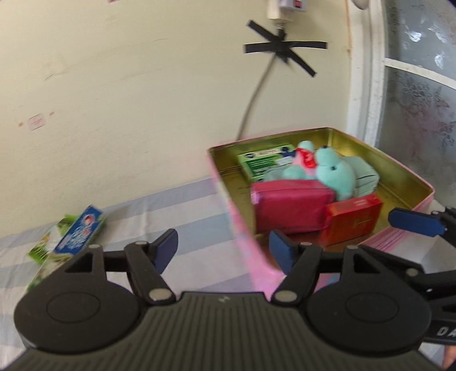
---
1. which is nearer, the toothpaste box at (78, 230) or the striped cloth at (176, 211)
the toothpaste box
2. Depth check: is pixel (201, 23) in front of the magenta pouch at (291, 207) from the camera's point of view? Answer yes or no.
no
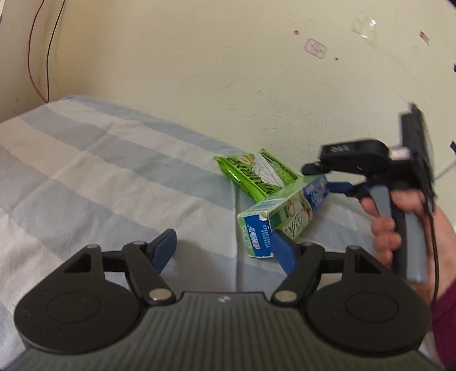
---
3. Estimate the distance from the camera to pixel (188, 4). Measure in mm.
around 247 mm
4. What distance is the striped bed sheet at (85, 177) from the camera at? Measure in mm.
around 181 mm
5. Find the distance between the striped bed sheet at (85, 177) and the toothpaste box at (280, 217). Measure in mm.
around 187 mm
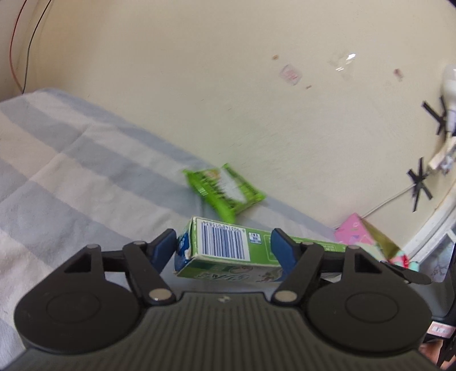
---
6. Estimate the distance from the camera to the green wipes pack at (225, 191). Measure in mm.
around 285 mm
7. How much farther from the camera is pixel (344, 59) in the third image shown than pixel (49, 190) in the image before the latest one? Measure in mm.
140 mm
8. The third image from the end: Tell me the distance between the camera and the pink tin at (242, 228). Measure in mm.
around 217 mm
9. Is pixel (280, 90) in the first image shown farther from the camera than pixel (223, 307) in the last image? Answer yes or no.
yes
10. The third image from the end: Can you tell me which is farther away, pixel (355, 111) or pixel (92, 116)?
pixel (355, 111)
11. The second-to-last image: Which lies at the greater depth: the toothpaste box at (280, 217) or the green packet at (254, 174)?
the green packet
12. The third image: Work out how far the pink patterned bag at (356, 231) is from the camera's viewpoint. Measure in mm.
around 391 mm
